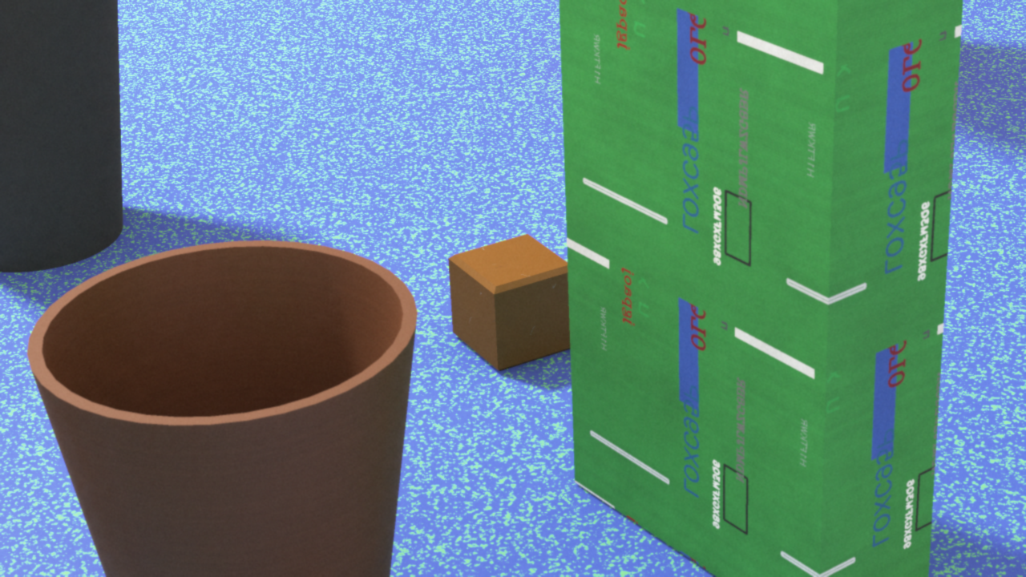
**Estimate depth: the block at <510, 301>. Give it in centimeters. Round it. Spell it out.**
fifty-six centimetres

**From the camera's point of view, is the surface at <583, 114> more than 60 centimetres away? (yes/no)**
no

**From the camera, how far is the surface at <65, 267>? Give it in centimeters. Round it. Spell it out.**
sixty-four centimetres

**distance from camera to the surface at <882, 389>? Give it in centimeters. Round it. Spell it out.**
forty-four centimetres

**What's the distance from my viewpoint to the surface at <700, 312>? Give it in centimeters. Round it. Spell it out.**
forty-five centimetres

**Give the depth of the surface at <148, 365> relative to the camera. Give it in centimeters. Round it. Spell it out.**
forty-seven centimetres

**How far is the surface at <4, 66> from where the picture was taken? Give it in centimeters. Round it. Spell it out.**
sixty centimetres

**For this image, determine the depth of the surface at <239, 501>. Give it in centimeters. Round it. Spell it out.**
forty-one centimetres

